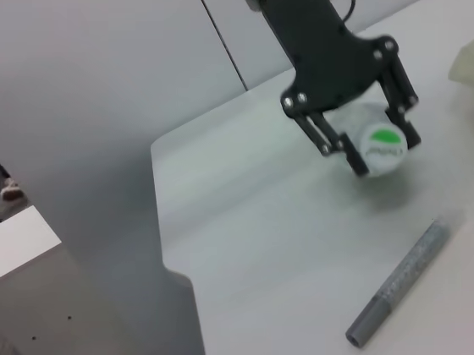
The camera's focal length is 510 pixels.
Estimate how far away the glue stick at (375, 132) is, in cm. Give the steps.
True span ≈ 3.3 cm
Opposite edges: (355, 147), (391, 121)
Apparent span = √((391 − 355)² + (147 − 121)²) = 44 px
Depth = focal length × true span ÷ apparent span = 510 × 3.3 ÷ 44 = 38.2 cm
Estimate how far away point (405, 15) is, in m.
0.86
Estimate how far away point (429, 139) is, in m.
0.49
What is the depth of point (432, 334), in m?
0.30
